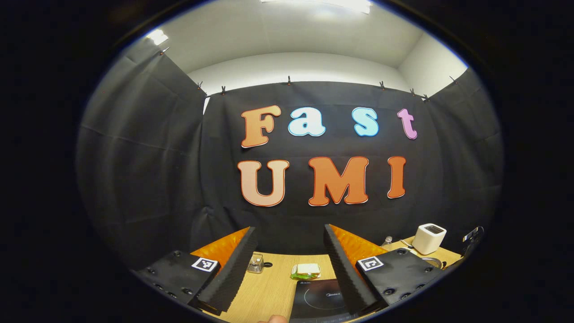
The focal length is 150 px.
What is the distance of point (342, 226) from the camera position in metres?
0.711

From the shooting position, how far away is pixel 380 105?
69.4 cm

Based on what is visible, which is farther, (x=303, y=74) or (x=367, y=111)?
(x=303, y=74)

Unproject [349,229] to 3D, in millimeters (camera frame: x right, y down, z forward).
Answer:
(372, 445, 704)

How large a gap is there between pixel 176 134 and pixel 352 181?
103.1cm

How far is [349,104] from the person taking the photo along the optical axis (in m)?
0.728

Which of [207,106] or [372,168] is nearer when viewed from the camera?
[372,168]

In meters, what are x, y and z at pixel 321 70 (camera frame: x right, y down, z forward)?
(0.364, -1.090, 1.157)

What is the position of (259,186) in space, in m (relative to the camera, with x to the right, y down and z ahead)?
(-0.155, 0.149, 0.800)

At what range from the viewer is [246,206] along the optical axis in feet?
2.650

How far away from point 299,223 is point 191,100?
114.7 cm

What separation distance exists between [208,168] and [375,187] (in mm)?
1038

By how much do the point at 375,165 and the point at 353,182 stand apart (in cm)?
17.5

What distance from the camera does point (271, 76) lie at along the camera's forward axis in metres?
1.222

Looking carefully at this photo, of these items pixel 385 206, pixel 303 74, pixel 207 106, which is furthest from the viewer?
pixel 303 74

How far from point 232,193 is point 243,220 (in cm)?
20.2

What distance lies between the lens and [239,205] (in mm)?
818

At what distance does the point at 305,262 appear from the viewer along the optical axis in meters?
0.605

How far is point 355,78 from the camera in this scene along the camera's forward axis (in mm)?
1115

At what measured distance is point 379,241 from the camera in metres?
0.645

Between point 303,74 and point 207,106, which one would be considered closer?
point 207,106

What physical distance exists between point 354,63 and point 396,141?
123.3cm

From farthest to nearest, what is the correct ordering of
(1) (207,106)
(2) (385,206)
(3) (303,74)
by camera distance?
1. (3) (303,74)
2. (1) (207,106)
3. (2) (385,206)
